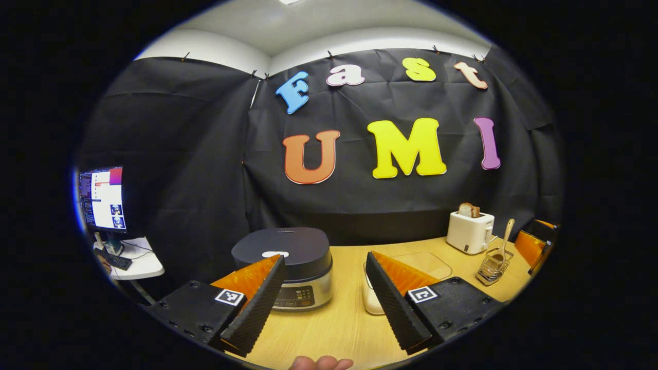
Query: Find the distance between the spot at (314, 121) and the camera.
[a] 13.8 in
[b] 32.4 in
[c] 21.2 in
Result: [b]
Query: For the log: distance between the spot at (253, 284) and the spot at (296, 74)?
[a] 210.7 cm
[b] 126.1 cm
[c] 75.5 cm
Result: [b]
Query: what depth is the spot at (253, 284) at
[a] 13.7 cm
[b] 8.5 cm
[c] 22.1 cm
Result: [b]
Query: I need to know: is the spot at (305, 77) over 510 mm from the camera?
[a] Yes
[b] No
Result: [a]
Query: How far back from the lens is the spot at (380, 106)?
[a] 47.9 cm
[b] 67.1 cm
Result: [b]
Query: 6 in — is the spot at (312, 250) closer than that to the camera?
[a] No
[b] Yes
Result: [a]
